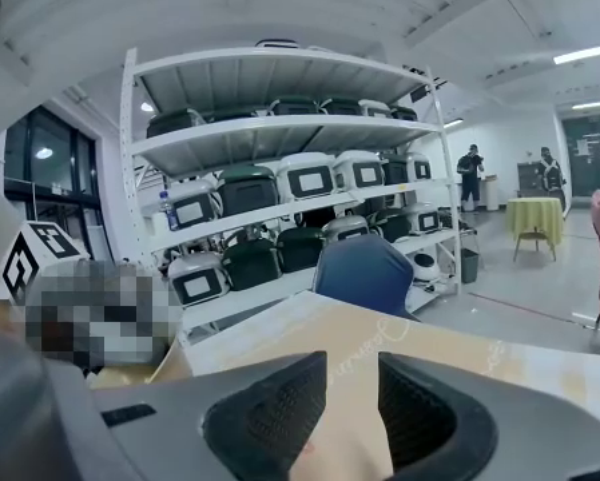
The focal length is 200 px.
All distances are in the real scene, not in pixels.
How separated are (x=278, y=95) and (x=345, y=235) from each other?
111.9cm

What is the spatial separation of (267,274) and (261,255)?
0.361 feet

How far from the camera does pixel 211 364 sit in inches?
12.83

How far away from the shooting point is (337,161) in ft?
3.644

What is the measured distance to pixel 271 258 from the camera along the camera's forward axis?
3.699 ft

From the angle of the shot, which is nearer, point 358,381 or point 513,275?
point 358,381

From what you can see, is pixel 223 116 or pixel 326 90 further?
pixel 326 90

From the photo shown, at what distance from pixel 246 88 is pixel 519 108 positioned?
16.639 ft

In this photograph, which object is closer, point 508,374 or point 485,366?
point 508,374

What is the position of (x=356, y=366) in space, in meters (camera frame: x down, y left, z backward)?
(0.166, -0.066, -0.227)

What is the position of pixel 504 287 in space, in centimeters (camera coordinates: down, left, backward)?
(40.8, -176.3, -115.5)

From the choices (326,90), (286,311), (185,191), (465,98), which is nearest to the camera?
(286,311)

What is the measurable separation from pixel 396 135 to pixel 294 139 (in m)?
0.763

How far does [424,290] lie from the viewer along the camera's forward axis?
134.3cm

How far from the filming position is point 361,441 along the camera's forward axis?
0.128 meters

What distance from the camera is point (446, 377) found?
5.7cm

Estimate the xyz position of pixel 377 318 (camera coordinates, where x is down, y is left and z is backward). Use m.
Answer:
(0.137, -0.130, -0.315)

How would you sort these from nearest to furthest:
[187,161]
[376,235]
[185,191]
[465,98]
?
[376,235] < [185,191] < [187,161] < [465,98]

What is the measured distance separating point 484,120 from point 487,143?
553 millimetres

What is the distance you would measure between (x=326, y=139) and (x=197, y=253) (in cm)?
104.4

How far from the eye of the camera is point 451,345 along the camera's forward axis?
7.52 inches

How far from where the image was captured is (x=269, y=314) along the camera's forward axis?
0.471m

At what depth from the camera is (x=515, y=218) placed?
134.7 cm
